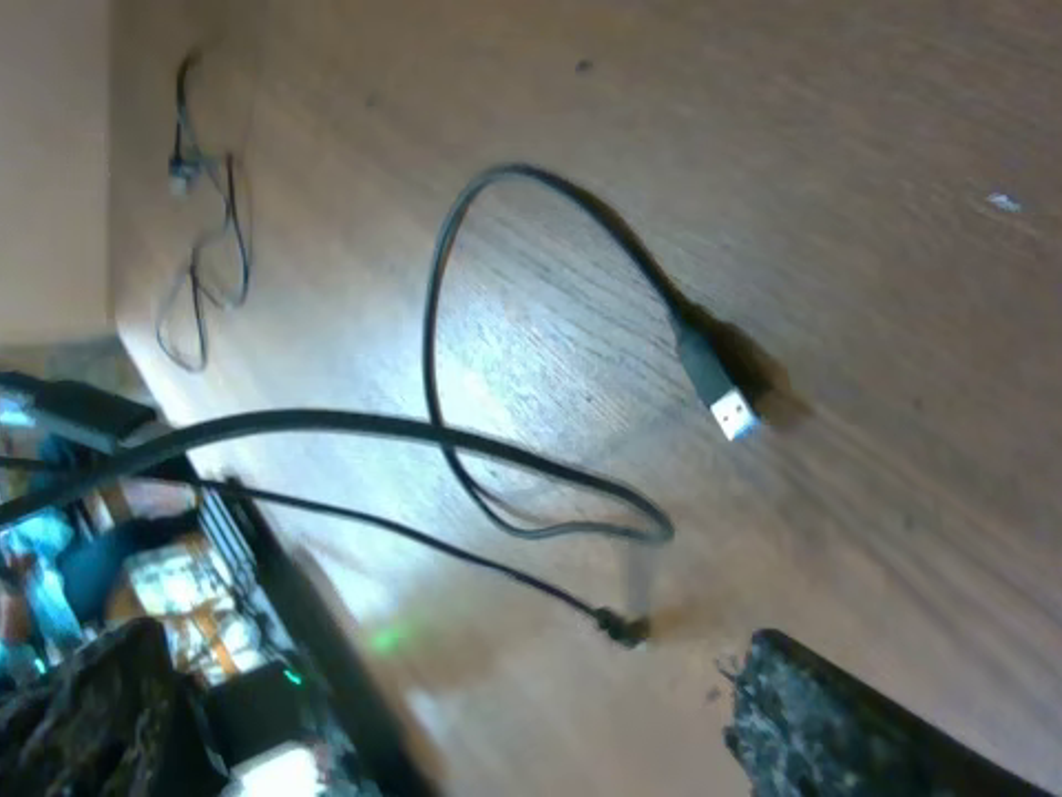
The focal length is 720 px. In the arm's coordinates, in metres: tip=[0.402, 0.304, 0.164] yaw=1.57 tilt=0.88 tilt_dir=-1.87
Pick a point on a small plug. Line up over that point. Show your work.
Small plug: at (629, 632)
Where the gripper would land: (921, 442)
Error right in the image ≈ -0.100 m
Error up in the image ≈ -0.104 m
Image right, in the arm's axes = (cos(yaw), sin(yaw)) = (cos(1.57), sin(1.57)) = (0.001, 1.000)
Image up, in the arm's axes = (-sin(yaw), cos(yaw)) = (-1.000, 0.001)
Move = error right × image right + error up × image up = -0.100 × (0.001, 1.000) + (-0.104) × (-1.000, 0.001) = (0.104, -0.100) m
New position = tip + move = (0.402, 0.304) + (0.104, -0.100) = (0.506, 0.204) m
Length of the move = √(0.104² + (-0.100)²) = 0.144 m
Lined up to begin with (within 0.02 m)? 0.144 ≥ 0.02, so no
